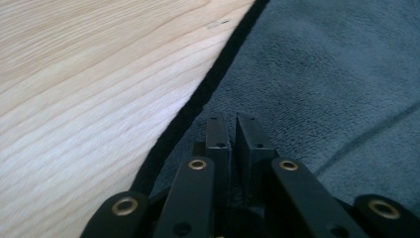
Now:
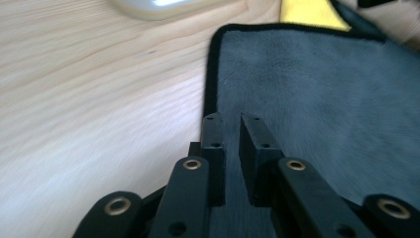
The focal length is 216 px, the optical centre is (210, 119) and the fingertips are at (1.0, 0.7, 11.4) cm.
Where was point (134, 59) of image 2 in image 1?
[207, 31]
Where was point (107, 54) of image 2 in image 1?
[179, 25]
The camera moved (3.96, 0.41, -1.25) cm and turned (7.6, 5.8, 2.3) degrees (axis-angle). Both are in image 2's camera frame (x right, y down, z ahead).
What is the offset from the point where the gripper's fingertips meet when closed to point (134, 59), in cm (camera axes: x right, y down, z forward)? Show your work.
Same point in image 1: (207, 31)
Lens distortion: small
With the camera's turn undone = (207, 31) rotated by (-7.6, -5.8, -2.3) degrees = (183, 63)
Shift in x = 183 − 134 = 49 px
Pixels from centre = 183 − 210 = -27 px
Depth = (focal length × move right − pixels from centre × move ahead) / shift = (216 × 3.96 − (-27) × (-1.25)) / 49 = (855.36 − 33.75) / 49 = 821.61 / 49 = 16.8 cm
Right of the camera = (x − centre x) × depth / focal length = (134 − 210) × 16.8 / 216 = -5.9 cm
Down from the camera = (y − centre y) × depth / focal length = (59 − 119) × 16.8 / 216 = -4.7 cm
From the fingertips = (right, down, depth) − fingertips = (-5.9, -4.7, 16.8) − (1.0, 0.7, 11.4) = (-6.9, -5.4, 5.4) cm
Between the fingers? no
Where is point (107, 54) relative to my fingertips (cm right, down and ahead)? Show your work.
Same point in image 1: (179, 25)
Lens distortion: small
With the camera's turn undone = (179, 25) rotated by (-7.6, -5.8, -2.3) degrees = (155, 58)
Shift in x = 155 − 107 = 48 px
Pixels from centre = 155 − 210 = -55 px
Depth = (focal length × move right − pixels from centre × move ahead) / shift = (216 × 3.96 − (-55) × (-1.25)) / 48 = (855.36 − 68.75) / 48 = 786.61 / 48 = 16.4 cm
Right of the camera = (x − centre x) × depth / focal length = (107 − 210) × 16.4 / 216 = -7.8 cm
Down from the camera = (y − centre y) × depth / focal length = (54 − 119) × 16.4 / 216 = -4.9 cm
From the fingertips = (right, down, depth) − fingertips = (-7.8, -4.9, 16.4) − (1.0, 0.7, 11.4) = (-8.8, -5.6, 5.0) cm
Between the fingers? no
